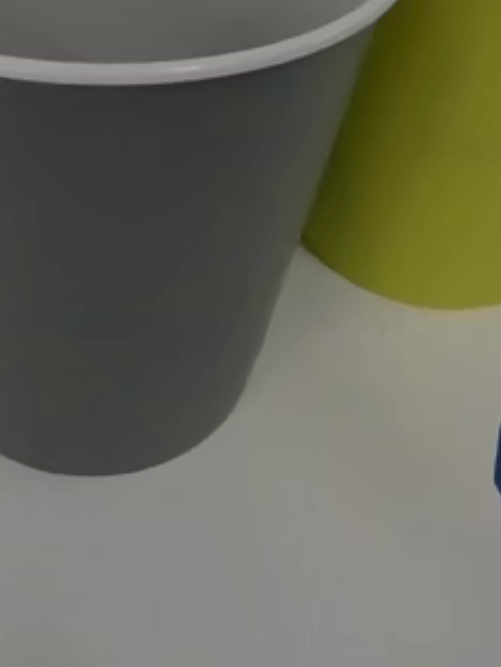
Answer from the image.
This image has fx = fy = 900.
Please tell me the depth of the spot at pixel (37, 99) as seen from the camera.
about 21.9 centimeters
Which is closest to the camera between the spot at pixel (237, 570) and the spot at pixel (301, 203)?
the spot at pixel (301, 203)
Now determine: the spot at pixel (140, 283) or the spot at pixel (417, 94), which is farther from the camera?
the spot at pixel (417, 94)
